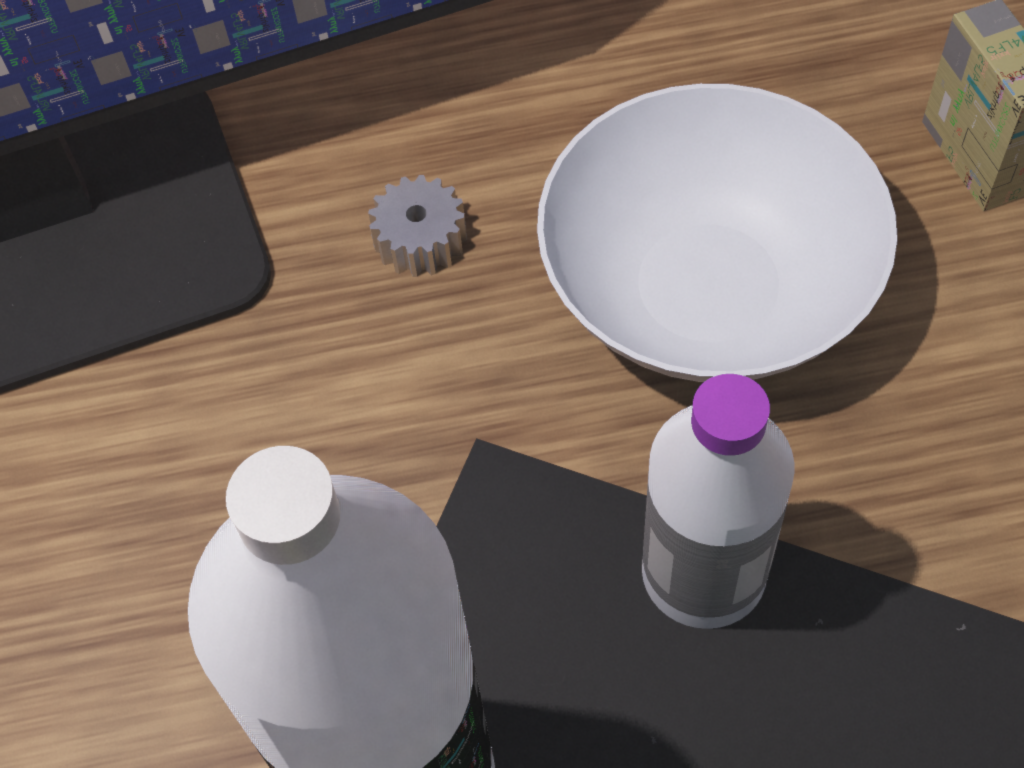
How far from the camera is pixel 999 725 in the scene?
70.0cm

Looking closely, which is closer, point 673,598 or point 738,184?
point 673,598

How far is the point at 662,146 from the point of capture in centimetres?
83.3

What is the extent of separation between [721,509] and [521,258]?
0.261m

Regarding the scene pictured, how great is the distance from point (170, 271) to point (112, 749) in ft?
0.858

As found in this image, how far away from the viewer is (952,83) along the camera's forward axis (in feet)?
2.698

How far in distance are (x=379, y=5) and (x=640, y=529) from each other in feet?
0.986

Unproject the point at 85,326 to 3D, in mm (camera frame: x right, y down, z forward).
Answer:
(-229, -31, 819)

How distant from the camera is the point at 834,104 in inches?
34.72

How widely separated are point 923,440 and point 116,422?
417 mm

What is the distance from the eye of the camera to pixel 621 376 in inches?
31.50

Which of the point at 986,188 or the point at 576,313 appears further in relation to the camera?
the point at 986,188

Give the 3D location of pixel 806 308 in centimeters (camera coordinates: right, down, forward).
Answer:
(15.5, -4.0, 80.3)

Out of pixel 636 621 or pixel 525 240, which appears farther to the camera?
pixel 525 240

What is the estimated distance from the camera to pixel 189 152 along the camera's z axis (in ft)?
2.867

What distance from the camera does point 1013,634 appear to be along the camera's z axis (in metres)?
0.721

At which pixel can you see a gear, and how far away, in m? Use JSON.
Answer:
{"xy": [418, 225], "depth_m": 0.826}

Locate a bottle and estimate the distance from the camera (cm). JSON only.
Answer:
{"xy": [336, 623], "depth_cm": 45.5}

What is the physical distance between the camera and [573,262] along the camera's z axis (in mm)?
802
